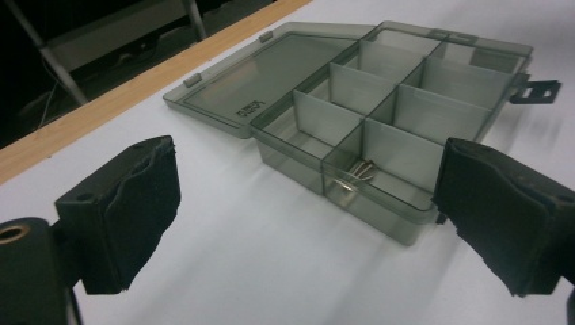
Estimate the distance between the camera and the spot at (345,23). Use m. 0.400 meters
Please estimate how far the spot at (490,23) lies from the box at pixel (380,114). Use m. 0.271 meters
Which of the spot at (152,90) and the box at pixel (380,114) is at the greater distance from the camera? The spot at (152,90)
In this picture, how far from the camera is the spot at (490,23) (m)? 0.361 meters
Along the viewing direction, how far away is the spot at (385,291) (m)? 0.163 meters
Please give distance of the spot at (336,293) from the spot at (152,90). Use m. 0.338 meters
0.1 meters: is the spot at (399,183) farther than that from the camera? Yes
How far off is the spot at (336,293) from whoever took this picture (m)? 0.165 meters
